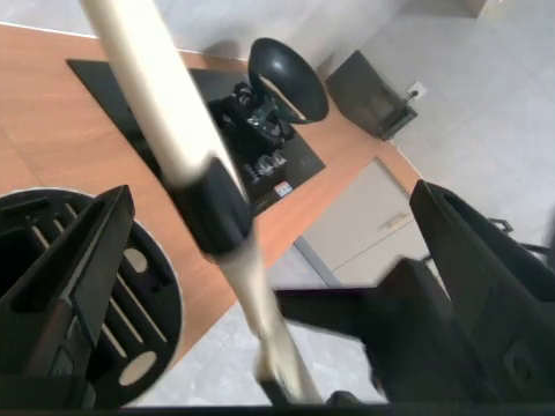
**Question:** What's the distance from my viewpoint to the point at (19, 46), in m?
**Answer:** 0.575 m.

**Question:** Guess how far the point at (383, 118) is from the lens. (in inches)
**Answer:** I'd estimate 81.4 in.

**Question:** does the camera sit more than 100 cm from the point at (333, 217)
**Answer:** Yes

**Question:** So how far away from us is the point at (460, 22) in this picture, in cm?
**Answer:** Approximately 203.0 cm.

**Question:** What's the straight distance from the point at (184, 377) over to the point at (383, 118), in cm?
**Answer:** Looks like 159.4 cm.

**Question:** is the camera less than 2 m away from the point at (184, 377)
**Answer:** Yes

